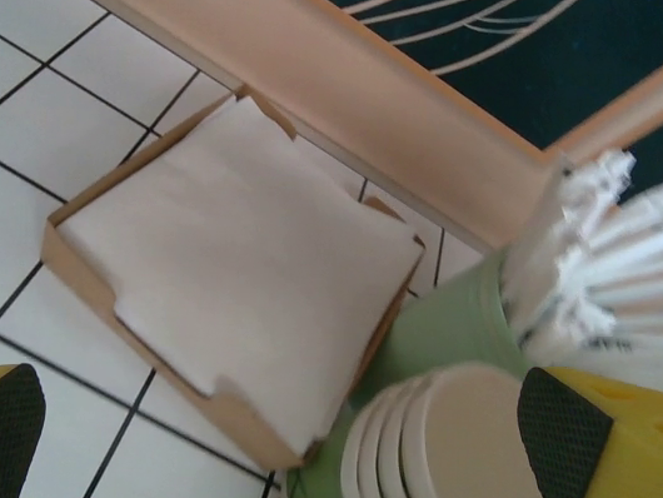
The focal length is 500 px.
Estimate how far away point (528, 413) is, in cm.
9.2
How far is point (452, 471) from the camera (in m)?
0.201
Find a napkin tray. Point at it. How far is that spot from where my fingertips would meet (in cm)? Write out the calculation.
Where the fingertips would meet: pixel (281, 389), depth ≈ 9.4 cm
Napkin tray: pixel (240, 257), depth ≈ 34.4 cm
Forward = object depth - fingertip depth = 34.4 - 9.4 = 25.0 cm
Right of the fingertips ≈ -2.5 cm
Down from the fingertips ≈ -0.1 cm
Total distance = √(forward² + right² + down²) = √(25.0² + (-2.5)² + (-0.1)²) = 25.1 cm
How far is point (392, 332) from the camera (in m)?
0.351
